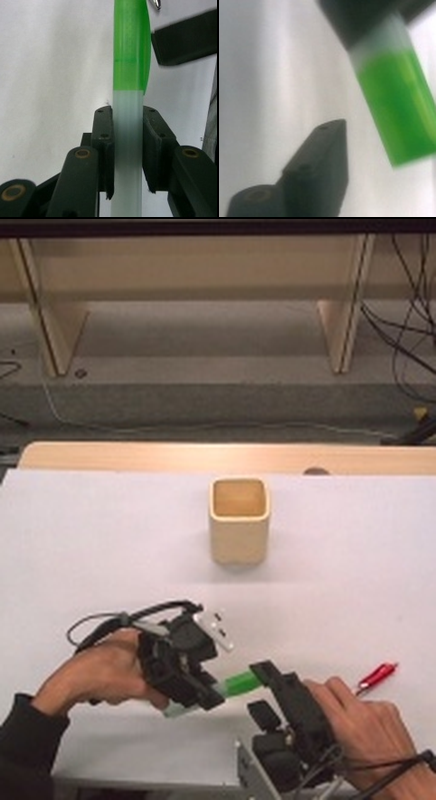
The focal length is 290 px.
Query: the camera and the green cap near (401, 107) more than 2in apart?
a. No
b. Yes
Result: b. Yes
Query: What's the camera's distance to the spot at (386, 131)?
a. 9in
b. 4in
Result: b. 4in
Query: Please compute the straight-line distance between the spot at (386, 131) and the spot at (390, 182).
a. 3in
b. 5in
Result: b. 5in
